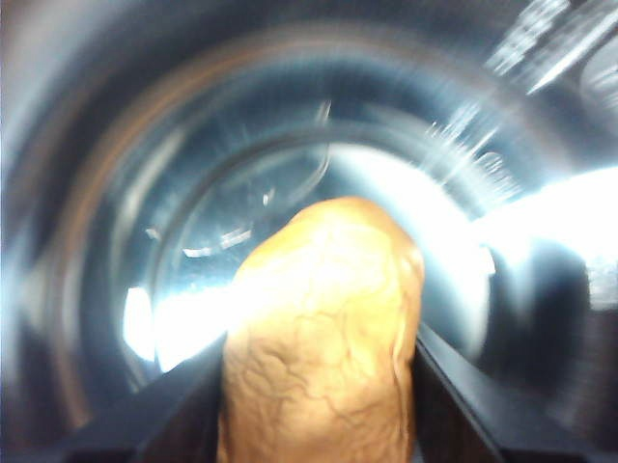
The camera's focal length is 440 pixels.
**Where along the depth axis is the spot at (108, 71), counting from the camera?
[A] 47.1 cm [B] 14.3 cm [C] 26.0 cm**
[B]

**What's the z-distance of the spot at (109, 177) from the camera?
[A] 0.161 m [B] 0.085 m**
[A]

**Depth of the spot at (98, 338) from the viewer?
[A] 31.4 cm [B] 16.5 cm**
[B]

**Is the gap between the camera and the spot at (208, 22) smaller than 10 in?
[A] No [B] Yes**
[B]

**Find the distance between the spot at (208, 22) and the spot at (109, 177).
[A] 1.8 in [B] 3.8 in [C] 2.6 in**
[C]

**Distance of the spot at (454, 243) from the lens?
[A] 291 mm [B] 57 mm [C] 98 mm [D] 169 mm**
[D]

